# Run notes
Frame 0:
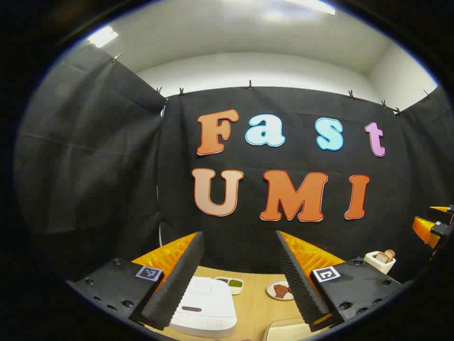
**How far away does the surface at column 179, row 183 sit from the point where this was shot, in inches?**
Estimated at 39.1 inches.

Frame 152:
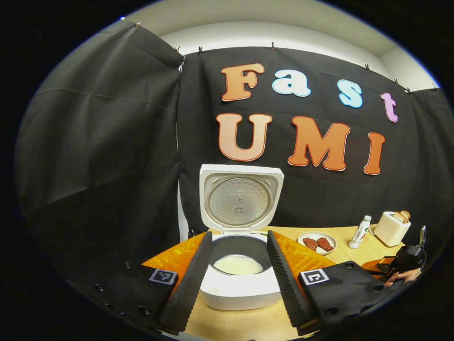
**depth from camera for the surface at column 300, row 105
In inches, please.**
The depth is 27.9 inches.

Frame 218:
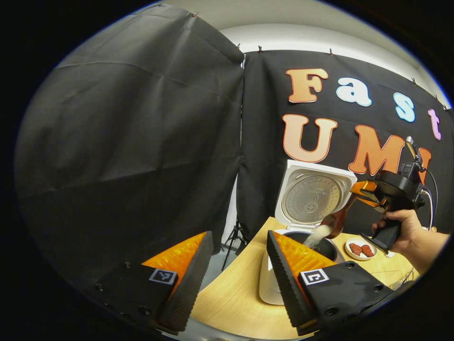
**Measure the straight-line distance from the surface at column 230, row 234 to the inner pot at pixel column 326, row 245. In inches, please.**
Roughly 39.8 inches.

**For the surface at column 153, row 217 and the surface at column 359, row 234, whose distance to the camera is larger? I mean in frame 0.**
Looks like the surface at column 153, row 217.

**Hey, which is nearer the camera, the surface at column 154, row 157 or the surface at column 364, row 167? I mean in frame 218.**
Closer: the surface at column 154, row 157

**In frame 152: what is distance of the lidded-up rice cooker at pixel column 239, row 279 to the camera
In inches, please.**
I'd estimate 9.9 inches.

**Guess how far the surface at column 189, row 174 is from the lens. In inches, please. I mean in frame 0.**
About 38.0 inches.

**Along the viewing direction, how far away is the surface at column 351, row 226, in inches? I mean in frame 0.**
Roughly 22.2 inches.

